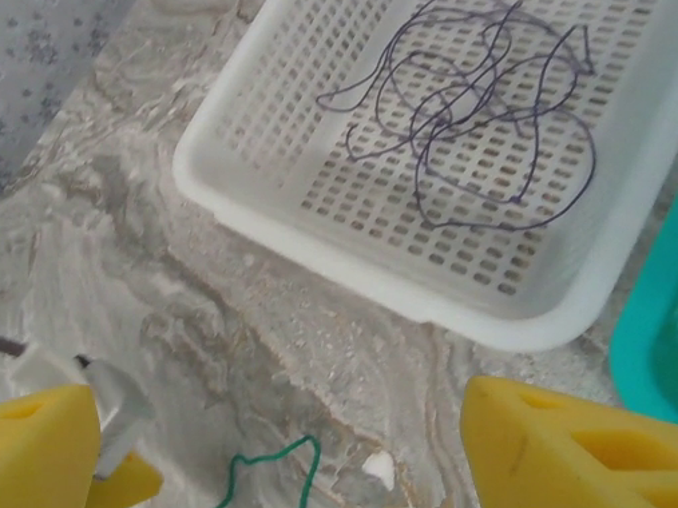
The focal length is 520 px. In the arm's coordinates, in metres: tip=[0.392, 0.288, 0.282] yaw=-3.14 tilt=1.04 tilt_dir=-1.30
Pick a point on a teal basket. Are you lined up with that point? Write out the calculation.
Teal basket: at (659, 328)
Spot straight below the gripper: (470, 480)
Error right in the image ≈ 0.093 m
Error up in the image ≈ 0.043 m
Image right, in the arm's axes = (cos(yaw), sin(yaw)) = (cos(-3.14), sin(-3.14)) = (-1.000, -0.002)
Image up, in the arm's axes = (-sin(yaw), cos(yaw)) = (0.002, -1.000)
Move = error right × image right + error up × image up = 0.093 × (-1.000, -0.002) + 0.043 × (0.002, -1.000) = (-0.093, -0.043) m
Target = tip + move = (0.392, 0.288) + (-0.093, -0.043) = (0.299, 0.245) m
Length of the move = √((-0.093)² + (-0.043)²) = 0.102 m
Lined up (within 0.02 m)? 0.102 ≥ 0.02, so no
